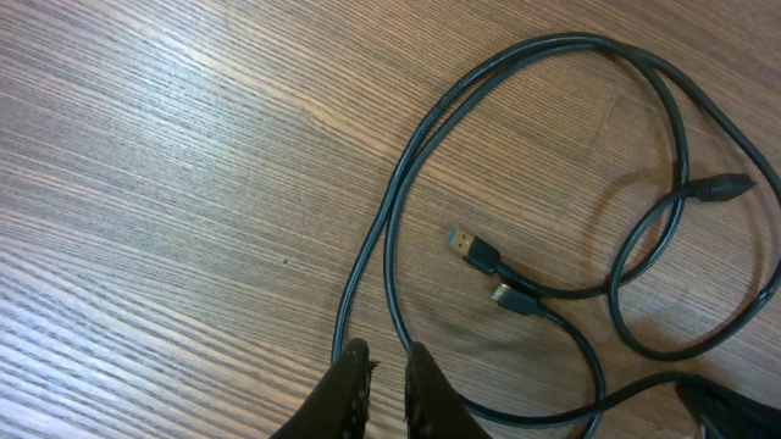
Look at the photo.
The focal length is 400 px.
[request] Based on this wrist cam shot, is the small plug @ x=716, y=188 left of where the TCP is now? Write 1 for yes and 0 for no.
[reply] 0
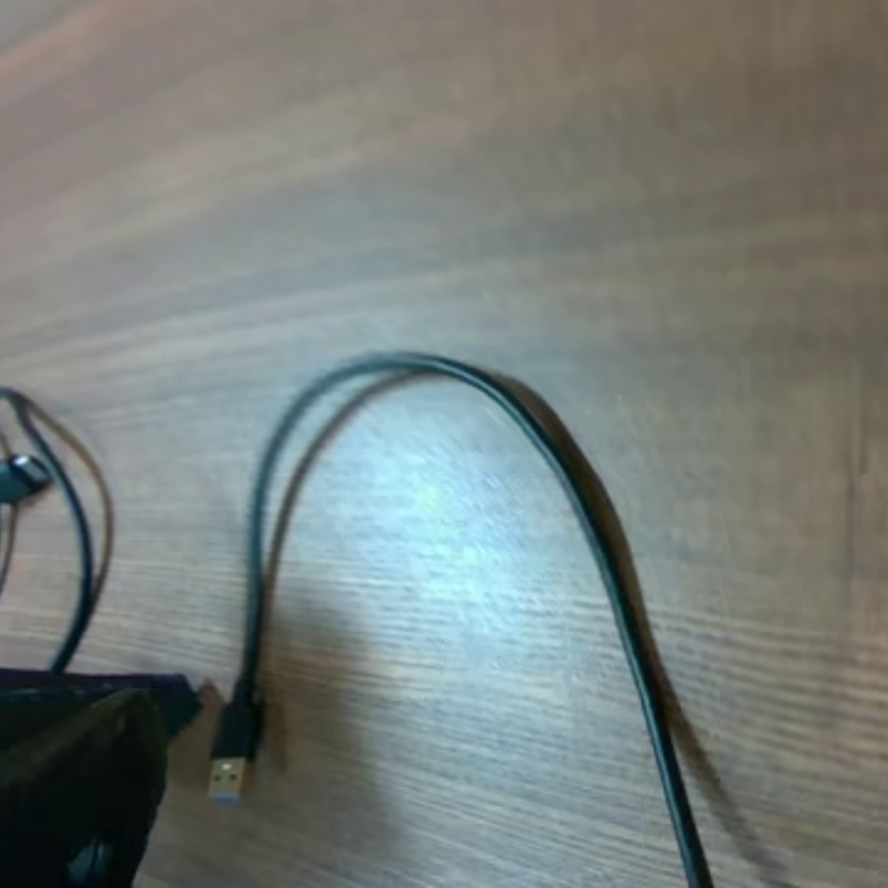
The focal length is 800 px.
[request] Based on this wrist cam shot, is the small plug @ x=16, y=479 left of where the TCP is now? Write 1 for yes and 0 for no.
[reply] 1
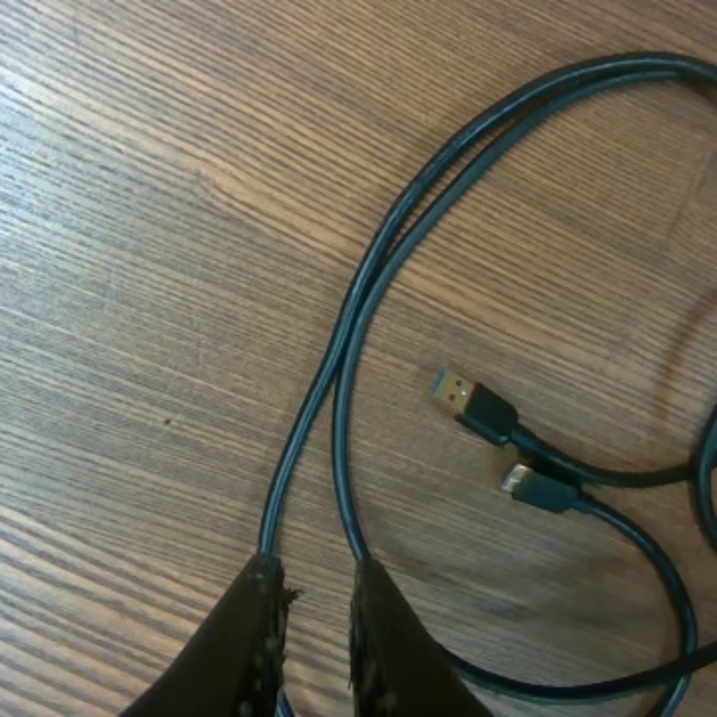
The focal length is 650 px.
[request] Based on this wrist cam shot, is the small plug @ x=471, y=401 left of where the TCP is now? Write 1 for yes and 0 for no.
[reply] 0
